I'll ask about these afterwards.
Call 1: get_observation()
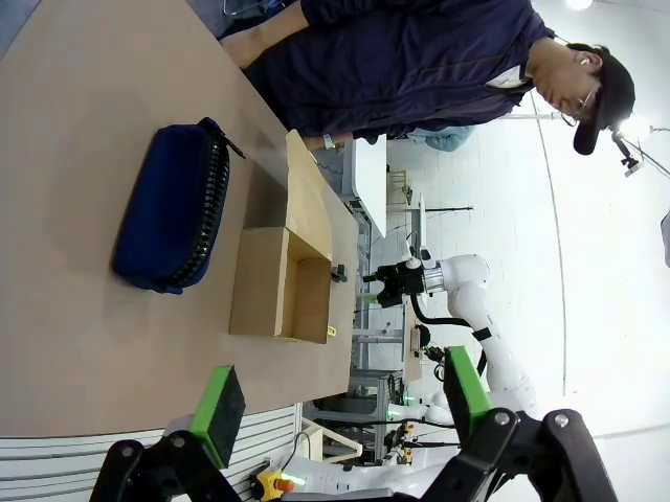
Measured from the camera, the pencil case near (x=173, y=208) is 396 millimeters away.
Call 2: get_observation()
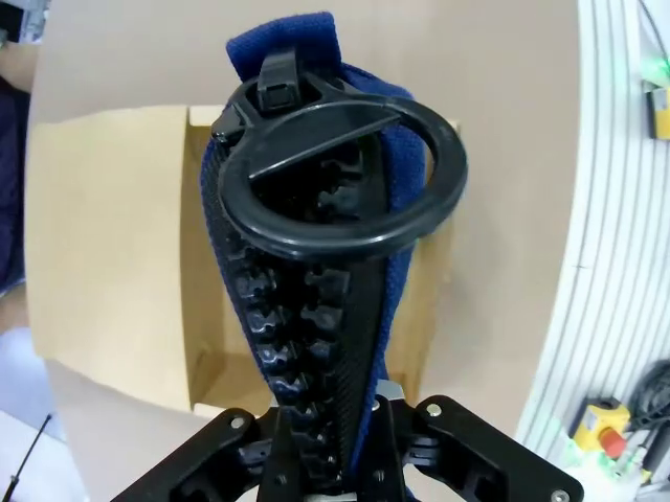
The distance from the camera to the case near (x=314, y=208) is 79 millimeters.
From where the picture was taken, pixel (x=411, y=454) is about 103 millimeters away.
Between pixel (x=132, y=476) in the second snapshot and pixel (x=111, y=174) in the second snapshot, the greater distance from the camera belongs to pixel (x=132, y=476) in the second snapshot.
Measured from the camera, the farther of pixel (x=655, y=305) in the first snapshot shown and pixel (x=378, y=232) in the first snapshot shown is pixel (x=655, y=305) in the first snapshot shown.
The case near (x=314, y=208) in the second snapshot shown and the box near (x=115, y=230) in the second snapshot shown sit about 249 millimeters from each other.
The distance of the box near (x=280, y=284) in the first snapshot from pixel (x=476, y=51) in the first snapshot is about 616 millimeters.
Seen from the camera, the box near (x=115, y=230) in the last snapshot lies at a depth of 262 millimeters.
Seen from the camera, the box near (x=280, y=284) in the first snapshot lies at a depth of 593 millimeters.
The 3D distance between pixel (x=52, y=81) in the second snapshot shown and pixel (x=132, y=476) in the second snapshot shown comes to 524 millimeters.
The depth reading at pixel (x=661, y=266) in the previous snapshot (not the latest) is 3213 millimeters.
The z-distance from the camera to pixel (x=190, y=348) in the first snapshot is 500 millimeters.
